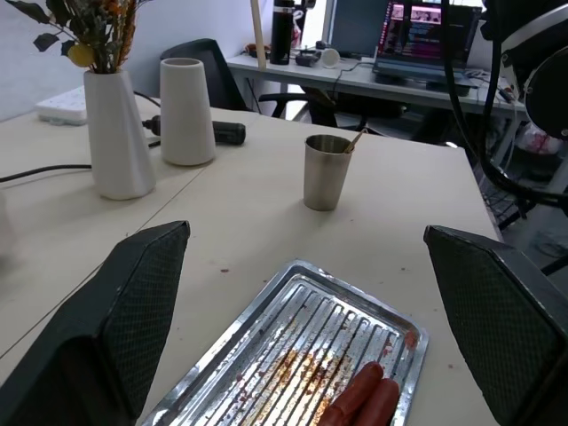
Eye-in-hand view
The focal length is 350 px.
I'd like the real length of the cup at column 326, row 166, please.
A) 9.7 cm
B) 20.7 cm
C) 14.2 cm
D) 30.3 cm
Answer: A) 9.7 cm
